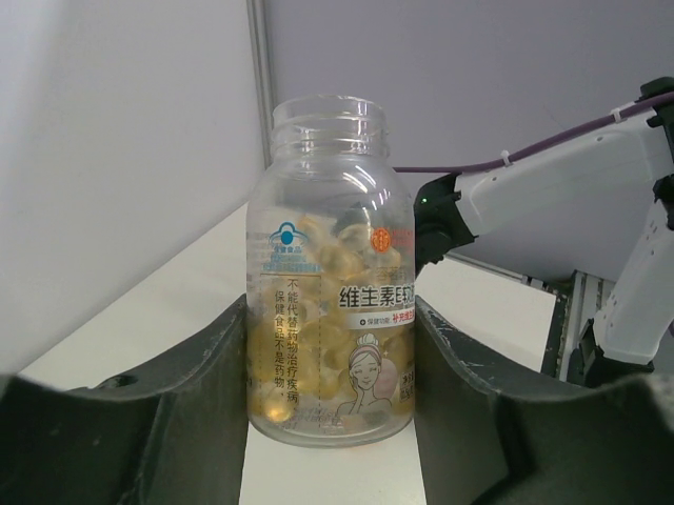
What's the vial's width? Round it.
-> 2 inches.
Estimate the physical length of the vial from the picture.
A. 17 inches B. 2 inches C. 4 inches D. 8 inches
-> C
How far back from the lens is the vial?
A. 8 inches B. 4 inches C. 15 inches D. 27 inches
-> B
